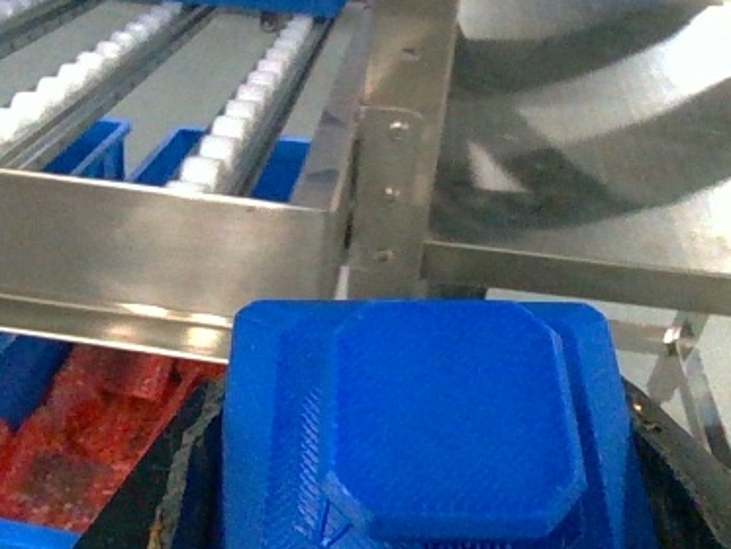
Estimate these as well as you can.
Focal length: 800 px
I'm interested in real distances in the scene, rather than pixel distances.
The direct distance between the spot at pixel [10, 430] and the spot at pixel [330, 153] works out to 65 cm.
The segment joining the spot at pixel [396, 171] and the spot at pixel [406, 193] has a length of 2 cm.
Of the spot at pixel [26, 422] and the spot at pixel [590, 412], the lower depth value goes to the spot at pixel [590, 412].
